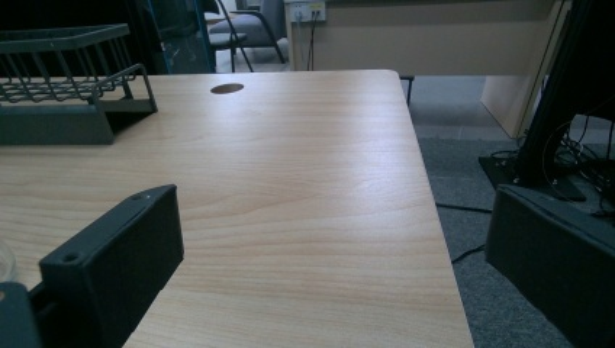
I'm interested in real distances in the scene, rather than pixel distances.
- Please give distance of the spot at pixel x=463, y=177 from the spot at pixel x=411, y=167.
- 127.3 centimetres
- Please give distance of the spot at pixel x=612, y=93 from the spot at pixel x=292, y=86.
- 123.9 centimetres
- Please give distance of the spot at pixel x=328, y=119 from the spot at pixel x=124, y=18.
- 142.4 centimetres
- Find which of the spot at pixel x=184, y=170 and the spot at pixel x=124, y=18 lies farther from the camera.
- the spot at pixel x=124, y=18
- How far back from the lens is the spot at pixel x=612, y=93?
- 107.2 centimetres
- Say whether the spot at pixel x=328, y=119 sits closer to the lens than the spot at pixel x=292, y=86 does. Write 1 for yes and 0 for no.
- 1
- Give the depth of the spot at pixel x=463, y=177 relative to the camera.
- 137.5 centimetres
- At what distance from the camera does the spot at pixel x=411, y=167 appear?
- 25.4 centimetres
